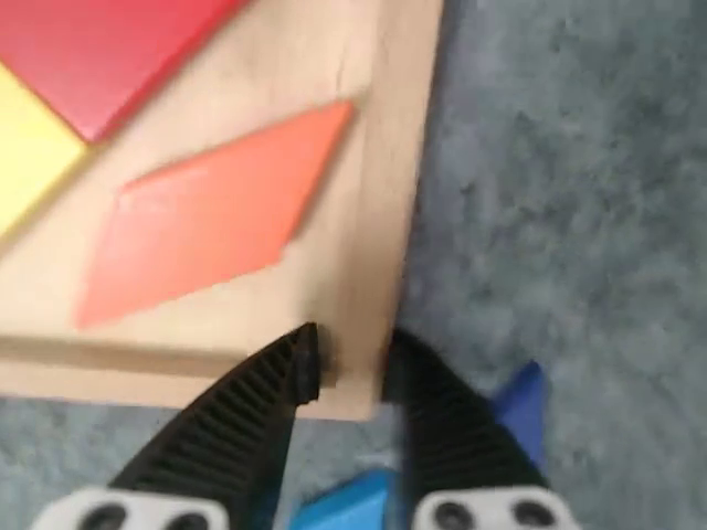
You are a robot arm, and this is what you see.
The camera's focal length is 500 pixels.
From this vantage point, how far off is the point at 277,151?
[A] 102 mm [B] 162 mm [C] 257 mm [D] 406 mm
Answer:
[A]
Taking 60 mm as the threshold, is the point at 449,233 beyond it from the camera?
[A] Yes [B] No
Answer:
[A]
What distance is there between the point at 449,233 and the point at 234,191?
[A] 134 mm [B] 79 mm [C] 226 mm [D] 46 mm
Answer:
[D]
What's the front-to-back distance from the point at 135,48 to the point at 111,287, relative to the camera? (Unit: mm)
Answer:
21 mm.
